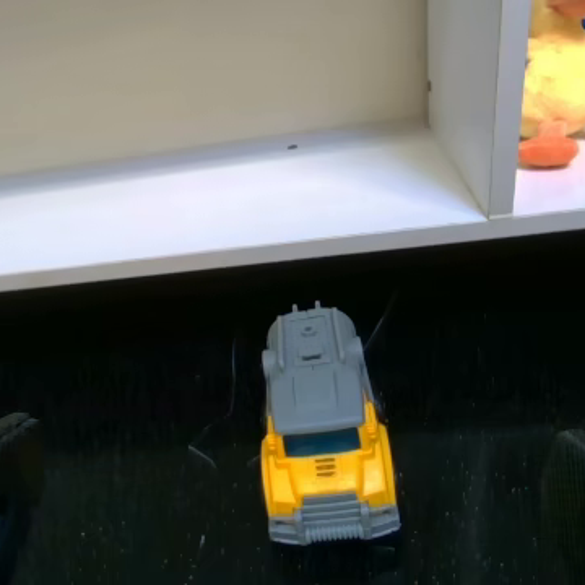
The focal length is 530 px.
**Question:** If the wrist camera rolled 180 degrees about its lens axis, on which side of the yellow plush duck would the toy truck appear, left or right? Return JSON.
**Answer:** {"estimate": "right"}

**Question:** Would pulling the toy truck toward the yellow plush duck mean dragging it to the left in the image? Return JSON.
**Answer:** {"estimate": "no"}

